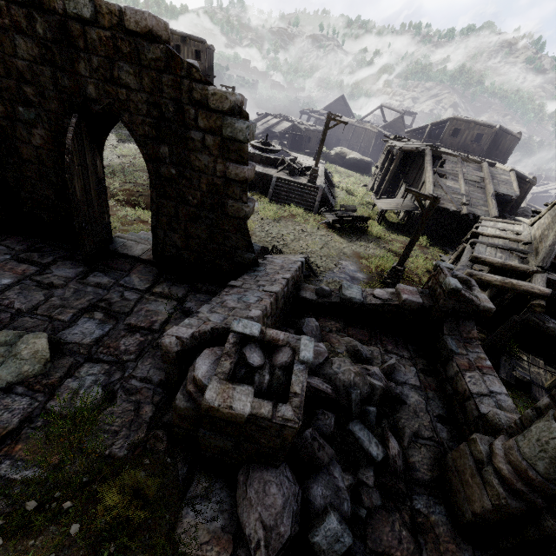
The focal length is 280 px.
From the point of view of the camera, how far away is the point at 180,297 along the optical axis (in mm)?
7793

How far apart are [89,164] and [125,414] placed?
6.12m

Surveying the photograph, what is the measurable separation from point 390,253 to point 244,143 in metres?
14.1

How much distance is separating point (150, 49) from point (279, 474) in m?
8.43

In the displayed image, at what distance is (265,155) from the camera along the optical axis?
2388 cm

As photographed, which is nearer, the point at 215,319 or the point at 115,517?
the point at 115,517

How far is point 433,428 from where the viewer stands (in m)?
6.08

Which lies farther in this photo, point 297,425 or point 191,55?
point 191,55

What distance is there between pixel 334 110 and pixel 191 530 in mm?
62360

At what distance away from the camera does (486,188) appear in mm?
21766

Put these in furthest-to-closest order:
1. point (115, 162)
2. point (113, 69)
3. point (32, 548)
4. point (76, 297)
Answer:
point (115, 162) → point (76, 297) → point (113, 69) → point (32, 548)

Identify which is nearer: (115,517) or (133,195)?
(115,517)

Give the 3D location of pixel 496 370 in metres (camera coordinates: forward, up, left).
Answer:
(10.47, -3.48, -8.23)

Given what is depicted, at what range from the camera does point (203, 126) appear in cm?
647

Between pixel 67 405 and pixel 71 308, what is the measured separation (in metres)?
2.83

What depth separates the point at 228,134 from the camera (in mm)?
6445

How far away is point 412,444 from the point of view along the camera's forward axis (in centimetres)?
568

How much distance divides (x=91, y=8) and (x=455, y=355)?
1110 cm

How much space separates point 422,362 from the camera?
303 inches

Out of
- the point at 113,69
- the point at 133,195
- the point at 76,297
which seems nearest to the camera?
the point at 113,69

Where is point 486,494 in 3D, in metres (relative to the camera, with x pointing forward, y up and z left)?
(4.29, -3.34, -3.21)

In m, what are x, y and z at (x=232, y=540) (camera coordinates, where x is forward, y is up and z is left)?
(3.93, -3.71, 0.64)

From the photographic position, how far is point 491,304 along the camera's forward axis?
24.6ft
